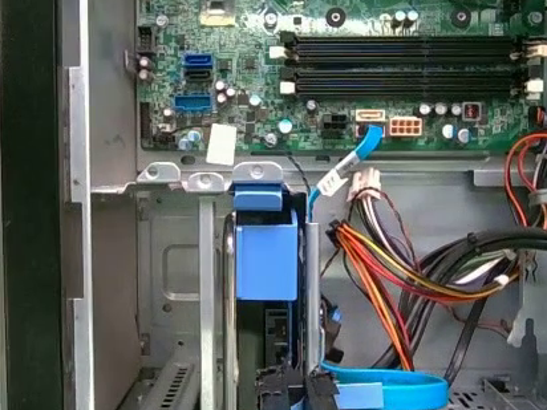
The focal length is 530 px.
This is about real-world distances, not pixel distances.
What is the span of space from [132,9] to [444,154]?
0.686 ft

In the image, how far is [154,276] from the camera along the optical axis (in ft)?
1.11

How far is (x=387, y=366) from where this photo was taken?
0.27 metres

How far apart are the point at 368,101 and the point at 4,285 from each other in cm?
22.9

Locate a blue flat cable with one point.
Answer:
(388,392)

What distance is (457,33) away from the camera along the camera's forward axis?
31.9 cm

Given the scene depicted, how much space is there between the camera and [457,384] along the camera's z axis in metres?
0.34

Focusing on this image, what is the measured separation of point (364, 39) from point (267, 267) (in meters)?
0.19

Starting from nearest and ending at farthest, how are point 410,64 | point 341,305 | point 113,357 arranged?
point 113,357
point 410,64
point 341,305

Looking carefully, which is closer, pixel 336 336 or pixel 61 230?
pixel 61 230

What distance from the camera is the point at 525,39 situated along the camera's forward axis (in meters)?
0.30

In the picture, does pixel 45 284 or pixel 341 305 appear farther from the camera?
pixel 341 305

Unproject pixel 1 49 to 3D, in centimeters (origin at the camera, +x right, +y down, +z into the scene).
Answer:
(-8.7, -5.0, 16.3)

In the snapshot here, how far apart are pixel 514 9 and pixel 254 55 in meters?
0.16

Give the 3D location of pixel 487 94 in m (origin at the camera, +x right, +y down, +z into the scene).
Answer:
(0.127, -0.066, 0.315)

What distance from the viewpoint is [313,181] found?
332mm

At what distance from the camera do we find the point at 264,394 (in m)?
0.15

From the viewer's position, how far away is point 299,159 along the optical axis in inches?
13.02
